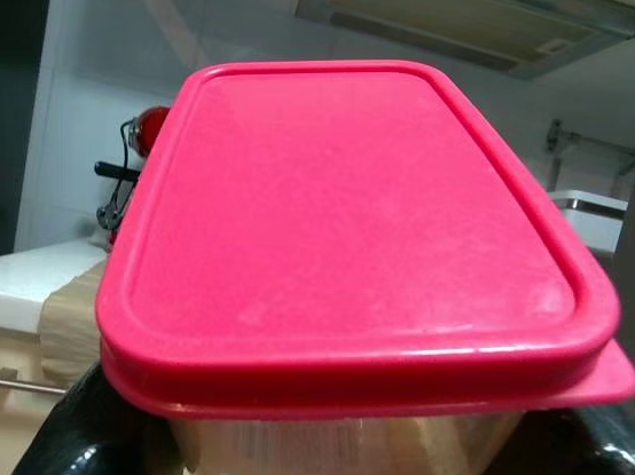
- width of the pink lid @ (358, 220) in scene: 5.9 centimeters
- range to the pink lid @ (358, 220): 6.2 centimeters
